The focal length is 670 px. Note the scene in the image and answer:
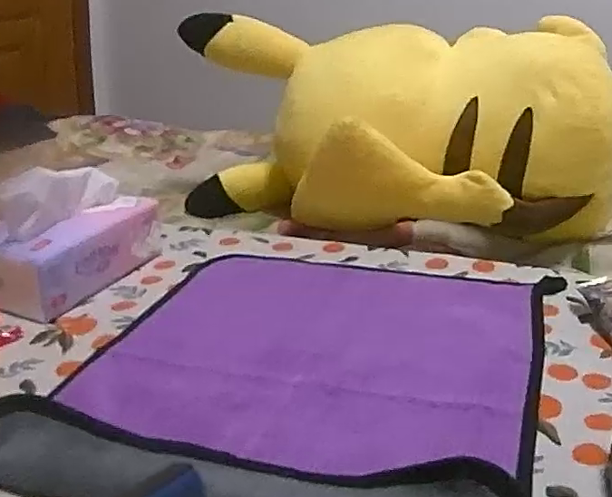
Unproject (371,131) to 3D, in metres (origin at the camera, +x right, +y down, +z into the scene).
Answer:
(0.057, -0.107, 0.603)

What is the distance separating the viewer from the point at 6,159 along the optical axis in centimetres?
92.2

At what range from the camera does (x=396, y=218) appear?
659mm

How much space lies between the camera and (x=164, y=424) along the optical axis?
14.70 inches

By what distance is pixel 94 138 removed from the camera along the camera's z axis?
105.1 cm

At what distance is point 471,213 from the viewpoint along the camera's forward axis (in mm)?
624

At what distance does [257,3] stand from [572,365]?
1616 mm

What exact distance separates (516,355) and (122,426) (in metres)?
0.257

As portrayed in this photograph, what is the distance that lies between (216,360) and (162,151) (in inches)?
26.02

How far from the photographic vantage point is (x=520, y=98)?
62.4 cm

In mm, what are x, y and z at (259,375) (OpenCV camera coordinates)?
(-30, 80, 421)

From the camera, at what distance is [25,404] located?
34.5 centimetres

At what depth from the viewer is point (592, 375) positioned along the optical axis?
408 mm

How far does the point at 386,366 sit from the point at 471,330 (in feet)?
0.262

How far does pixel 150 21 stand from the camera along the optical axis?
1.950 meters

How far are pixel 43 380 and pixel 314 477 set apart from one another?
0.214m

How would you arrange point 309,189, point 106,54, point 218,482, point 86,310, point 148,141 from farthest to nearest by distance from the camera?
point 106,54 > point 148,141 > point 309,189 > point 86,310 > point 218,482

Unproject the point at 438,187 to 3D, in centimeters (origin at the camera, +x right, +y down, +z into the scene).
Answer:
(12.2, -5.8, 61.6)

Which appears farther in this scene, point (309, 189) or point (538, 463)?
point (309, 189)

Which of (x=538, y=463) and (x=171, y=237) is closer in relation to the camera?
(x=538, y=463)

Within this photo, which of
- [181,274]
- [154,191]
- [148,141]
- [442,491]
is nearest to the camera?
[442,491]

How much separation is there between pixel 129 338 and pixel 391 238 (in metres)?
0.310
